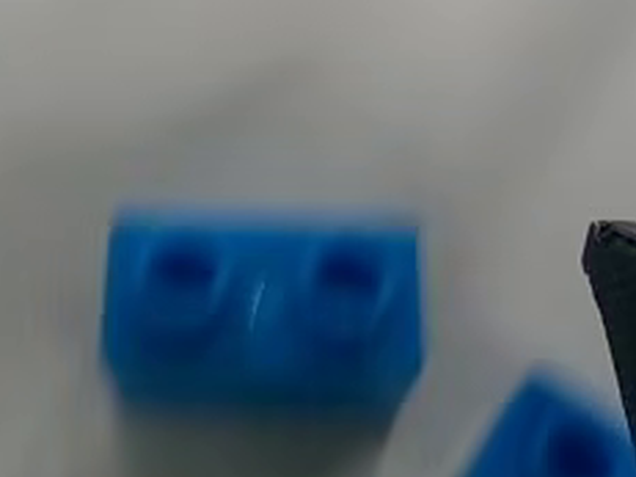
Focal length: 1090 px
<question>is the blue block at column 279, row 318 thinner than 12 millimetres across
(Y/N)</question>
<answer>N</answer>
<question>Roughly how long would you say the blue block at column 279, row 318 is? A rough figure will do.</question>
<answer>34 millimetres</answer>
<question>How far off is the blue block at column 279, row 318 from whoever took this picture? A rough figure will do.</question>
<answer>117 millimetres</answer>
